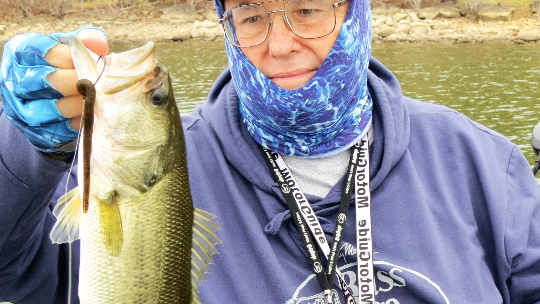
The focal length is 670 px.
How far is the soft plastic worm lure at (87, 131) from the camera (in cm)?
158.5
